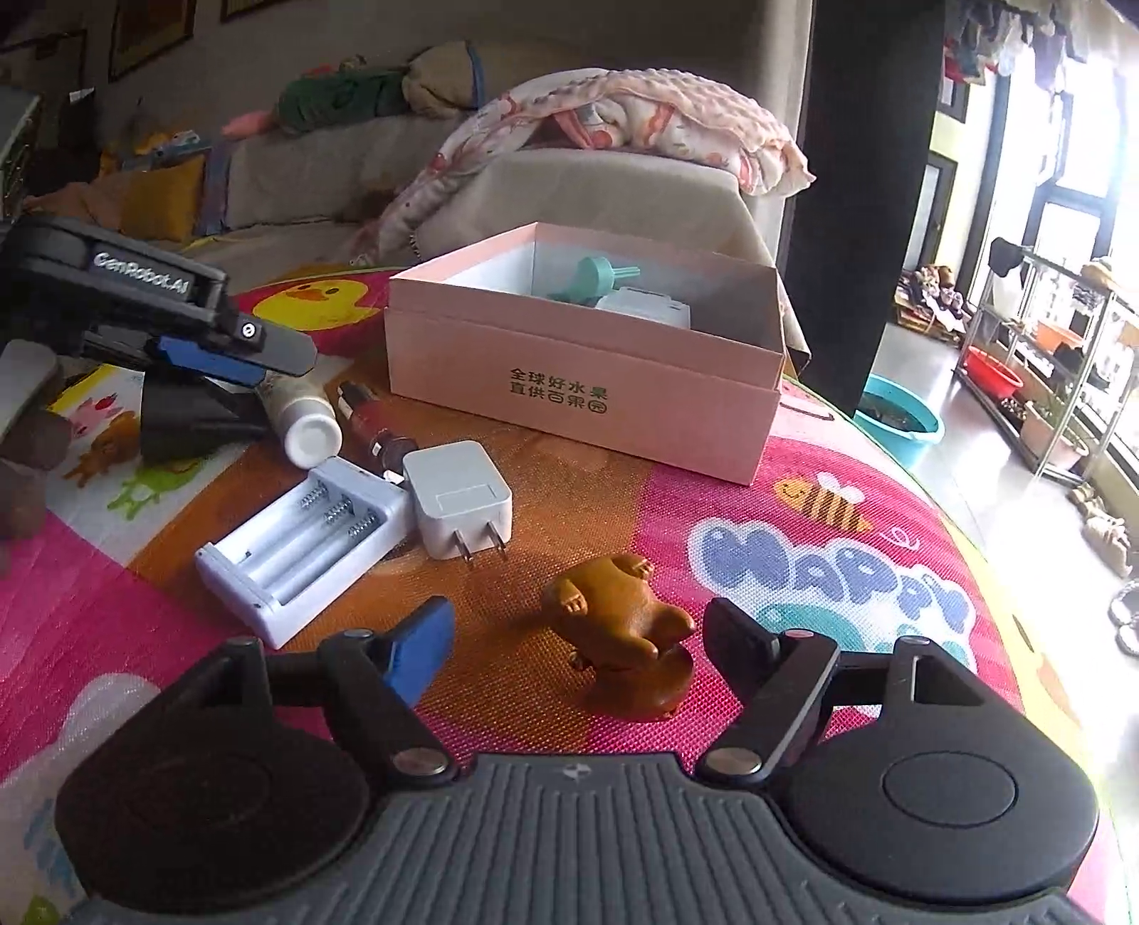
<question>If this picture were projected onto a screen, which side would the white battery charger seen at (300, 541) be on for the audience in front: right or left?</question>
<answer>left</answer>
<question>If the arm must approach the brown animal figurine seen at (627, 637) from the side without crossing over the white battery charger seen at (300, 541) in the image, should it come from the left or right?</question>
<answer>right</answer>
